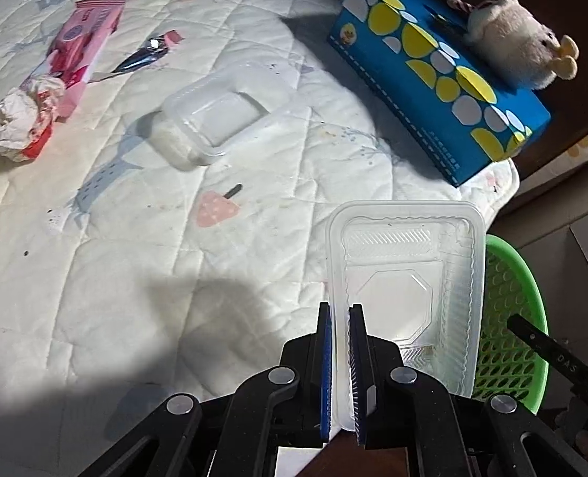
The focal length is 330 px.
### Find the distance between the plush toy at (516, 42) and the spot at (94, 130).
About 34.6 centimetres

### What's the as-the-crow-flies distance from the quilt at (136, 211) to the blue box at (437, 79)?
About 24.8 centimetres

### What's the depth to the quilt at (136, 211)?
About 18.2 centimetres

